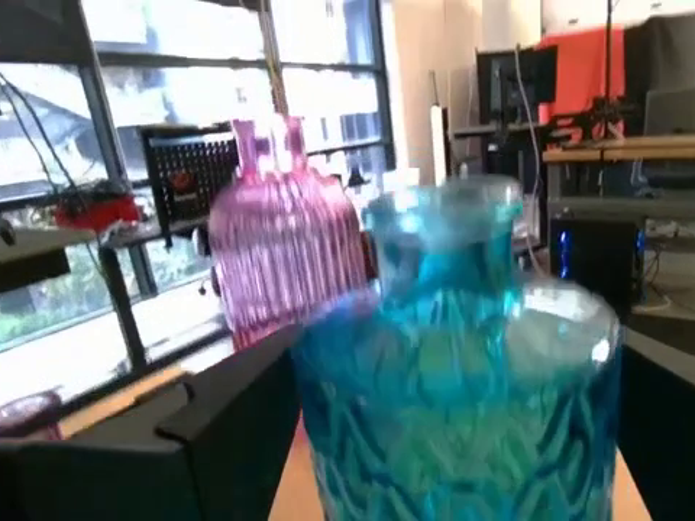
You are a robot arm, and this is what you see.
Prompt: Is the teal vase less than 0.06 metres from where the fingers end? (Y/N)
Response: Y

